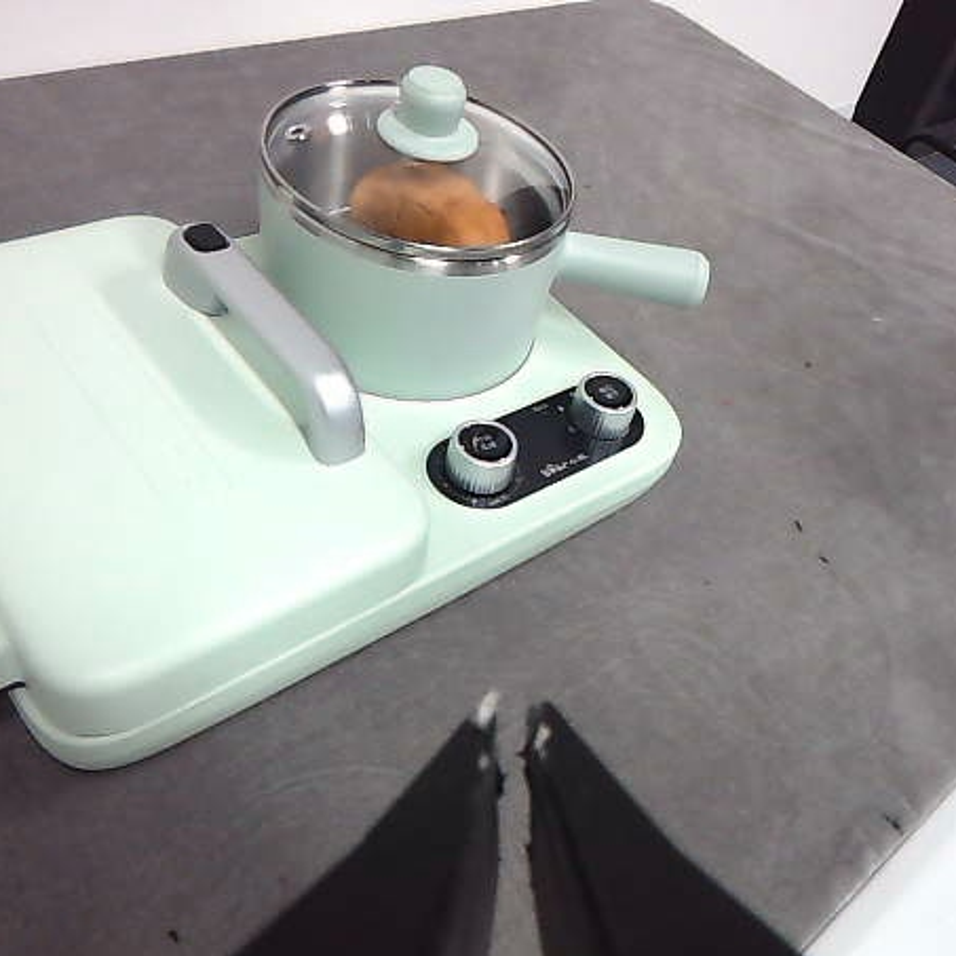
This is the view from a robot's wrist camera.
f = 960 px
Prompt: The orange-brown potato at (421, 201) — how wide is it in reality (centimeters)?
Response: My estimate is 3.8 cm.

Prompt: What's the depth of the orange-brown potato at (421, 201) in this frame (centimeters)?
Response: Roughly 45.5 cm.

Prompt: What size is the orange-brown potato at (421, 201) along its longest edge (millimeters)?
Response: Maybe 72 mm.

